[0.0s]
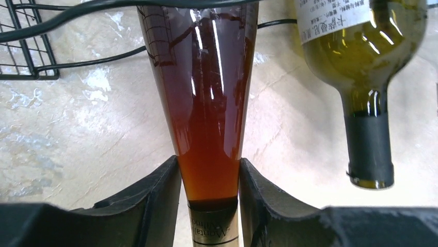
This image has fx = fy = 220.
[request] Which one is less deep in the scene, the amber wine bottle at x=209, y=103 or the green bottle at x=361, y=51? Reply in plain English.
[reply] The amber wine bottle is the nearer one.
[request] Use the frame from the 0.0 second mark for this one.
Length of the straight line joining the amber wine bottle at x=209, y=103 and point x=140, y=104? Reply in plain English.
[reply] Straight line: 11.0 cm.
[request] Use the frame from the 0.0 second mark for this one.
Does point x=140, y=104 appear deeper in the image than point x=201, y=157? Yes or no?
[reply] Yes.
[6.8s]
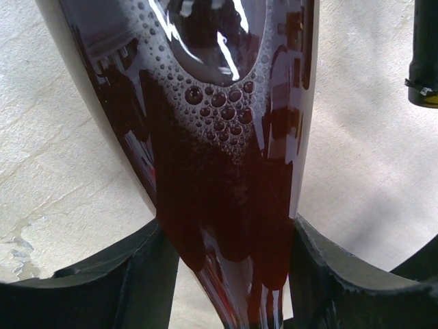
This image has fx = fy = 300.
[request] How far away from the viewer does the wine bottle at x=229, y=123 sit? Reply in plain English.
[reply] Somewhere near 8.0 cm.
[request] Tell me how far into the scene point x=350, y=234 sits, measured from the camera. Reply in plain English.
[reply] About 21.1 cm from the camera.
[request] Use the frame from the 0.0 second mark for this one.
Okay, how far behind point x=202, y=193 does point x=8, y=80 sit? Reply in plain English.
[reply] 5.3 cm more distance.
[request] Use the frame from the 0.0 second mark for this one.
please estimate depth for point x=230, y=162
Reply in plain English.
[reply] It's roughly 12.2 cm from the lens.
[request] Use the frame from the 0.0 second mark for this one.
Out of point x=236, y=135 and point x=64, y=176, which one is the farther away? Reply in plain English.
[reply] point x=64, y=176
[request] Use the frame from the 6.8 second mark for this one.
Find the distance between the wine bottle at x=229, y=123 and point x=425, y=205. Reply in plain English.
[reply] roughly 21.2 cm
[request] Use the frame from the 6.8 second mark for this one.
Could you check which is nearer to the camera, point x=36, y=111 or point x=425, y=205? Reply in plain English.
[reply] Point x=36, y=111, it seems.
